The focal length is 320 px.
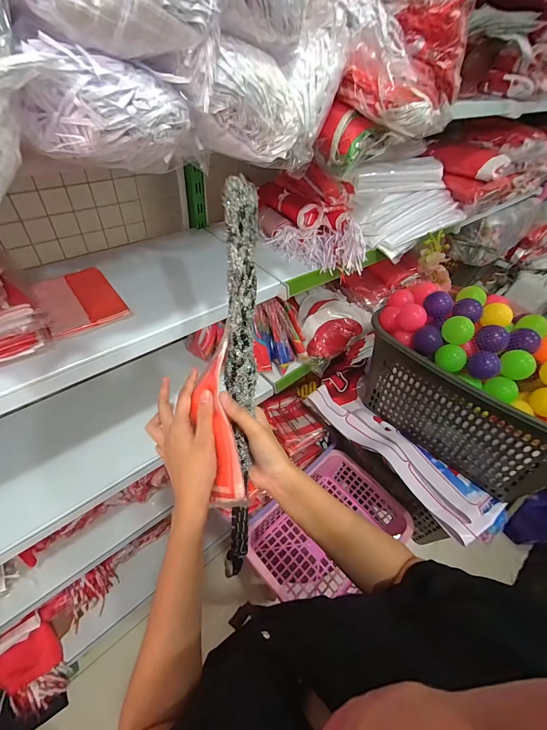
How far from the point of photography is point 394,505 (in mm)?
901

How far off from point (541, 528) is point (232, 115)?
1747 millimetres

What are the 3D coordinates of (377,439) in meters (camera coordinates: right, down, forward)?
(0.277, 0.197, 0.849)

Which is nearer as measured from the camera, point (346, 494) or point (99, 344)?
point (99, 344)

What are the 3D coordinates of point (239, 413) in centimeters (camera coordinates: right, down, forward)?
(-3.8, 5.4, 35.3)

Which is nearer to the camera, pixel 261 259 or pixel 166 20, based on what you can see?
pixel 166 20

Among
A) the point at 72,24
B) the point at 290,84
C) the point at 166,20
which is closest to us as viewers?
the point at 72,24

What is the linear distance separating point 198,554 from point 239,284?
0.30 meters

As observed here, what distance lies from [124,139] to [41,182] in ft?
1.67

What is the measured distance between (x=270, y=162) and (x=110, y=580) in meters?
1.38

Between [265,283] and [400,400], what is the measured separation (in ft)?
1.49

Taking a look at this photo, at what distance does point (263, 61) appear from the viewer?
0.32 metres

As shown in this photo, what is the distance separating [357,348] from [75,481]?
1.08 meters

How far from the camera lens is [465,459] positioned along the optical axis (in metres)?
0.75

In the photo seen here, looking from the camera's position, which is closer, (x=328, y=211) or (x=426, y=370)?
(x=426, y=370)

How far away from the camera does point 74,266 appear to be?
0.73m

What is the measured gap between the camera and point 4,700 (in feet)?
3.04

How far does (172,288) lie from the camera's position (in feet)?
2.23

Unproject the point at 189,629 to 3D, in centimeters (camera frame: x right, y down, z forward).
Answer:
(-8.9, 28.1, 33.9)

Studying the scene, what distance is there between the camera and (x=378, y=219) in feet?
2.94

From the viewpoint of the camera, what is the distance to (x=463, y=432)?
0.72 meters

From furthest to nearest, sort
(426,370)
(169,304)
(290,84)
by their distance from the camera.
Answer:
(426,370) → (169,304) → (290,84)

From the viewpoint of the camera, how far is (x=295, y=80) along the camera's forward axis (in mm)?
373
